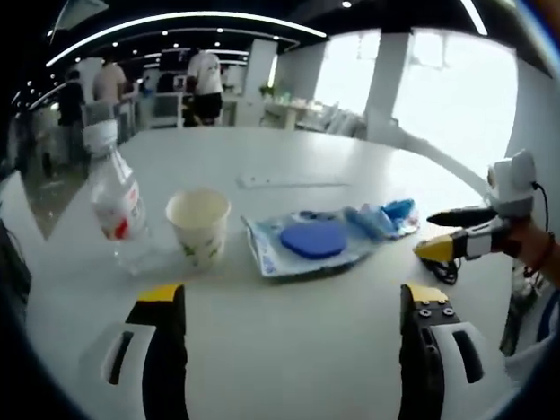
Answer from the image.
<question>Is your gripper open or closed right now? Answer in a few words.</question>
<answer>It is open.</answer>
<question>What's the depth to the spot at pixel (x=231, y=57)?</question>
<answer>4.313 meters</answer>
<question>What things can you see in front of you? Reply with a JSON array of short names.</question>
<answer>["plastic bottle", "paper cup", "blue object", "crumpled packaging", "white table", "gripper", "people", "windows"]</answer>
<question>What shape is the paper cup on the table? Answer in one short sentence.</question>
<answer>It is a round cup that narrows towards the base.</answer>
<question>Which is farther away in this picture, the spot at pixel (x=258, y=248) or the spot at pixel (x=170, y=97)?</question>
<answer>The spot at pixel (x=170, y=97)</answer>
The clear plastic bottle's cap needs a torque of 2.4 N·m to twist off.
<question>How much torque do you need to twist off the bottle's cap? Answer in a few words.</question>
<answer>2.4 N·m</answer>
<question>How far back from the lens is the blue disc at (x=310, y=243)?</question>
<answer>0.261 meters</answer>
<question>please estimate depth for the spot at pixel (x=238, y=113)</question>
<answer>2.622 meters</answer>
